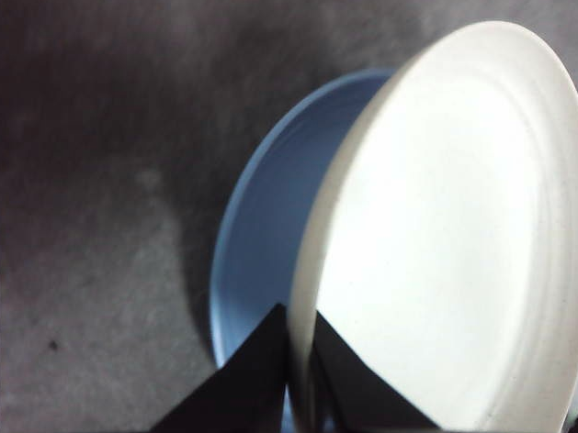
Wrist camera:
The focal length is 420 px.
Q1. Of the point at x=470, y=243 and the point at x=552, y=260, which one is farther from the camera?
A1. the point at x=552, y=260

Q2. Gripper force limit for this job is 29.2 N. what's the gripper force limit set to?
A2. It's set to 29.2 N.

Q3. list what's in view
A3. A white dish, a blue dish, dark gripper fingers and a mottled dark surface.

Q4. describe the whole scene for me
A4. A white plate or shallow dish is tilted up close to the camera, with a blue plate or dish partly hidden behind it. Dark gripper fingers show at the bottom edge by the white one's rim. The surface underneath is a mottled dark grey-brown.

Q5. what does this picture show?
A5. A close wrist-camera view of a tilted white dish in front of a blue dish on a dark mottled surface, with black gripper fingers at the bottom.

